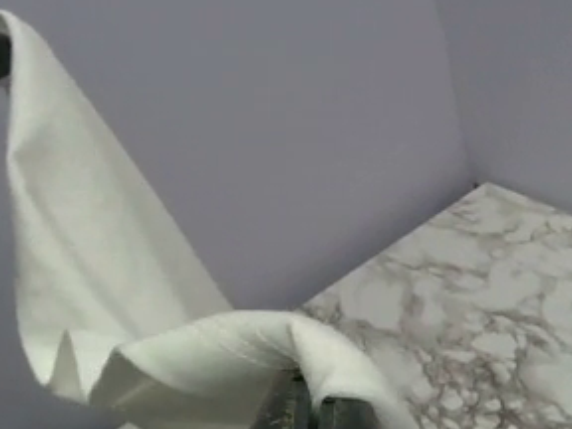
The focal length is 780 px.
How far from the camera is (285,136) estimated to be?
39.88 inches

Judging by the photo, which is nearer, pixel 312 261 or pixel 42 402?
pixel 42 402

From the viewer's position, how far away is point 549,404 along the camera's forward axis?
0.785m

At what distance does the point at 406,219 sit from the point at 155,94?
43.8cm

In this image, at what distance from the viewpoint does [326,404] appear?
11.8 cm

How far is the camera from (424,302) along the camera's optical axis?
3.240 ft

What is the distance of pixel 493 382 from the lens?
0.834m

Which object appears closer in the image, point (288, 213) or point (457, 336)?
point (457, 336)

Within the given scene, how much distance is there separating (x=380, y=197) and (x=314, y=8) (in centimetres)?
28.6

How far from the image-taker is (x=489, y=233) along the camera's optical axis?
1.069m

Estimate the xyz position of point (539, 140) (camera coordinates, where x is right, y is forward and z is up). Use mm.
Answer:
(344, 1044, 101)

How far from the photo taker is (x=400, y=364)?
904mm

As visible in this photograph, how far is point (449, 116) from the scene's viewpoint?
3.785 feet

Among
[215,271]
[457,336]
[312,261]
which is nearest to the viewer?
[457,336]

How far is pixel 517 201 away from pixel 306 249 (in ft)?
1.029

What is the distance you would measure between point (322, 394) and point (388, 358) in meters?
0.819

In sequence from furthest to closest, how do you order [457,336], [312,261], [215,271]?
[312,261]
[215,271]
[457,336]

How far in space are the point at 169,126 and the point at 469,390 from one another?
1.495 feet

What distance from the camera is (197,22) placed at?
2.989ft

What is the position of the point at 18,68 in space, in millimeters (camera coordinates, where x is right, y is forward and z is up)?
(-130, 402, 71)

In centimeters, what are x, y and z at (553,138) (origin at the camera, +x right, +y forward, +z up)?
(35.4, 101.8, 10.1)

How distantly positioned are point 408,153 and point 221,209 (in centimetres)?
30.2
